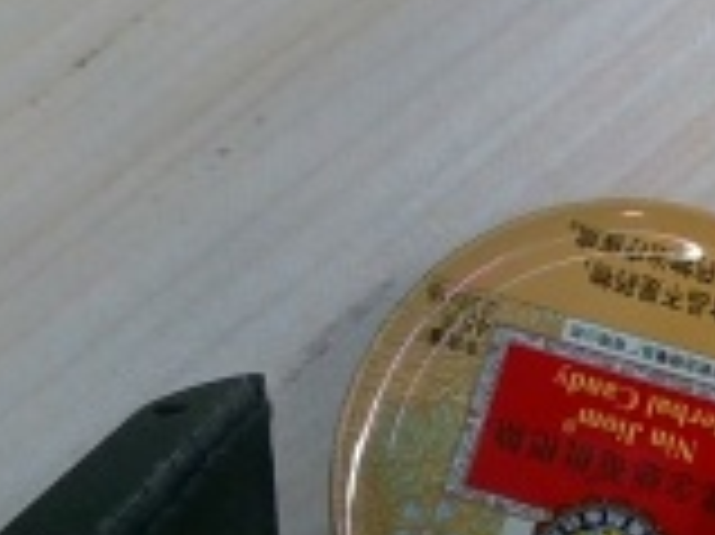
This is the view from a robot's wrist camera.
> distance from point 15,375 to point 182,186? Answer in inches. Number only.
1.4
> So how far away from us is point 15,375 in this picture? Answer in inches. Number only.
5.9
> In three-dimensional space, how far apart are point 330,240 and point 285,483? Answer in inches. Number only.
1.4
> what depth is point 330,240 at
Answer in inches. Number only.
5.8
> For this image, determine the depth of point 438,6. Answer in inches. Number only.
6.1
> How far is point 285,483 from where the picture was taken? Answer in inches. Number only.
5.5
